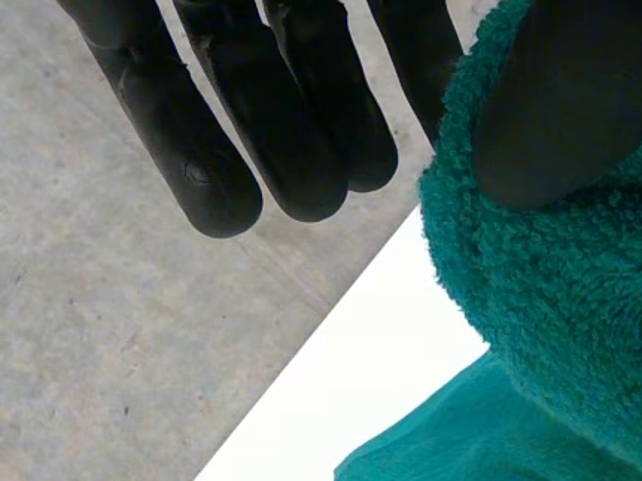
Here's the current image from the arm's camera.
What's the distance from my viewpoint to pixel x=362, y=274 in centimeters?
The distance from the camera to pixel x=362, y=274 is 67.5 centimetres.

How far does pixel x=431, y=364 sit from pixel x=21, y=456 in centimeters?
The vector from pixel x=21, y=456 to pixel x=431, y=364 has a length of 41.1 centimetres.

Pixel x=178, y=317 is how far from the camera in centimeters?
From where the picture was taken, pixel x=178, y=317 is about 62.4 centimetres away.

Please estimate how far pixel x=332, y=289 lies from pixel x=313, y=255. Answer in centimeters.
The distance of pixel x=332, y=289 from pixel x=313, y=255 is about 4.5 centimetres.

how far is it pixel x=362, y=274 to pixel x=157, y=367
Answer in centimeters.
Between pixel x=362, y=274 and pixel x=157, y=367, the distance is 24.0 centimetres.

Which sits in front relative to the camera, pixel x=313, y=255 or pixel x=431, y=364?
Of pixel x=313, y=255 and pixel x=431, y=364, the camera is closer to pixel x=431, y=364.

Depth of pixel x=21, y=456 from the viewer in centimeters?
Along the camera's viewing axis, pixel x=21, y=456 is 58.2 centimetres out.

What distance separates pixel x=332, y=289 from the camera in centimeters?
In this image, the depth of pixel x=332, y=289 is roughly 67.1 centimetres.

